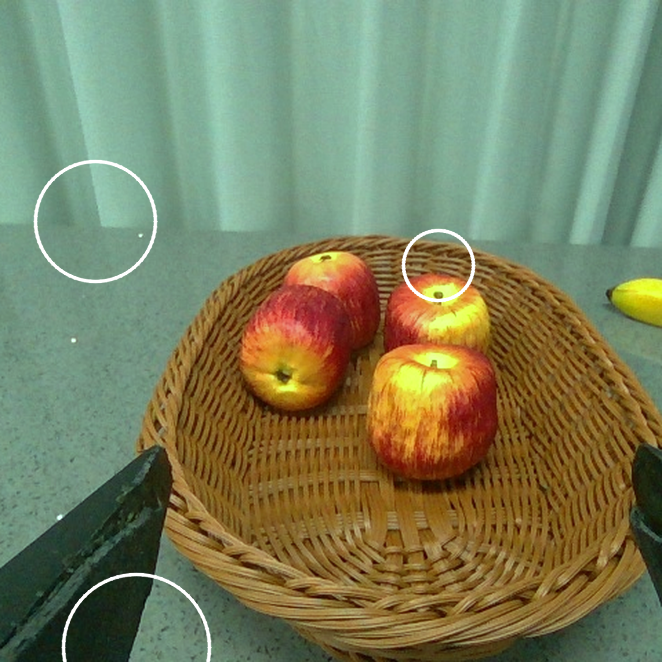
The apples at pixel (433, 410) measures 0.064 m across.
